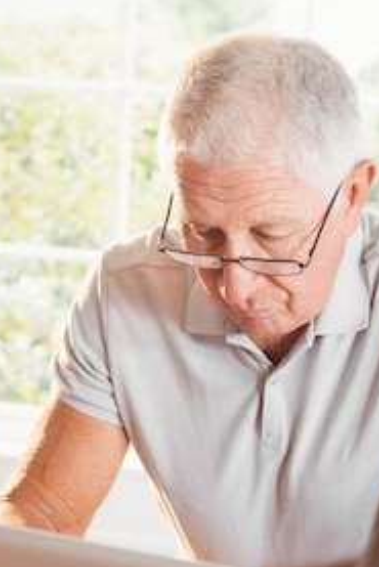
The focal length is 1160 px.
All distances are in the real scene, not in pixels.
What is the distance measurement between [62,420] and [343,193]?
50 cm

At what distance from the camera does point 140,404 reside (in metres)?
1.53

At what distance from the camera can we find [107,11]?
328 cm

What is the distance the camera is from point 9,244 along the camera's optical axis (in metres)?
3.43

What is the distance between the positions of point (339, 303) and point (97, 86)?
1.96 meters

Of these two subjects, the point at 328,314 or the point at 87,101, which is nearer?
the point at 328,314

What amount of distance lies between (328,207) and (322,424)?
294 mm

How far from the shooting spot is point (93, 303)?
1.59 metres

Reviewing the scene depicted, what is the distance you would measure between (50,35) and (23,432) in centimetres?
113

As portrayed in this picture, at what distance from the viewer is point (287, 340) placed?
4.96ft

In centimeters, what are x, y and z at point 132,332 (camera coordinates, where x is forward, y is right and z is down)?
(156, -8, 7)

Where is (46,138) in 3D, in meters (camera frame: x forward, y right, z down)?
(3.36, -0.40, -0.41)

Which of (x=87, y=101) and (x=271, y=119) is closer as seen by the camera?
(x=271, y=119)

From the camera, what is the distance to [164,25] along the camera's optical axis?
325 centimetres

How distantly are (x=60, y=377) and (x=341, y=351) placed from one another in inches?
15.3

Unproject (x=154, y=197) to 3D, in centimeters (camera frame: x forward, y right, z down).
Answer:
(330, -10, -24)

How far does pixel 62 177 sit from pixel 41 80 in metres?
0.27

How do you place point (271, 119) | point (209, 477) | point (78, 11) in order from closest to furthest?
point (271, 119) → point (209, 477) → point (78, 11)

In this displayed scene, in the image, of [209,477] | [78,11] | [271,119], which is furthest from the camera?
[78,11]

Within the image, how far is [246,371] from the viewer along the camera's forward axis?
1503 mm

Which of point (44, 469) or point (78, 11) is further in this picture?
point (78, 11)

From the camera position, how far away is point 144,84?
10.7 feet

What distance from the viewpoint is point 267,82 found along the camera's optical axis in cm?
126
